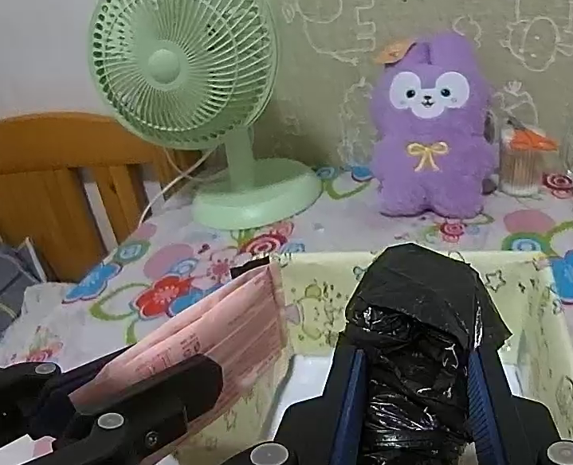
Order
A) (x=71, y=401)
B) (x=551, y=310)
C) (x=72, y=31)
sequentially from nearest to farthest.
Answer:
(x=71, y=401) < (x=551, y=310) < (x=72, y=31)

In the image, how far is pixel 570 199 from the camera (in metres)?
0.511

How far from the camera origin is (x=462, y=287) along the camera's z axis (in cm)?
12.6

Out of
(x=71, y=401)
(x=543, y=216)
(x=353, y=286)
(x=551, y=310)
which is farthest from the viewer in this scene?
(x=543, y=216)

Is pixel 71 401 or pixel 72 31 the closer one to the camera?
pixel 71 401

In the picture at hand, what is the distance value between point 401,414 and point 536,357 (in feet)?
0.607

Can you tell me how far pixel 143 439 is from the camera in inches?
4.68

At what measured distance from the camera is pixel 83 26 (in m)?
0.747

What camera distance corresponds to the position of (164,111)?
0.494 m

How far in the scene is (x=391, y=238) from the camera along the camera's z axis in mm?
513

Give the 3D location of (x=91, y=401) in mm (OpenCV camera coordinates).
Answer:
(-58, 46, 127)

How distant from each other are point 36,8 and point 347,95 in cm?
62.3

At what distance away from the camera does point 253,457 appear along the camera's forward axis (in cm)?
8.1

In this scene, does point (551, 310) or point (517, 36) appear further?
point (517, 36)

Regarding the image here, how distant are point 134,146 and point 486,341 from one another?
764mm

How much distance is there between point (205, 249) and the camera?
563 millimetres

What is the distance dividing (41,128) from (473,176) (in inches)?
31.20

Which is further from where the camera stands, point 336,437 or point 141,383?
point 141,383

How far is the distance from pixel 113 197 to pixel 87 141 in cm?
11.6

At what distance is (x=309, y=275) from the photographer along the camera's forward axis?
0.329 metres

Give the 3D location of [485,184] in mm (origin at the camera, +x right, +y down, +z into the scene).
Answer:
(241, -60, 562)

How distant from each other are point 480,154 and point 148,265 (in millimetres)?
396

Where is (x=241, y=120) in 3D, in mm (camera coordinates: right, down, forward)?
(-51, -118, 515)
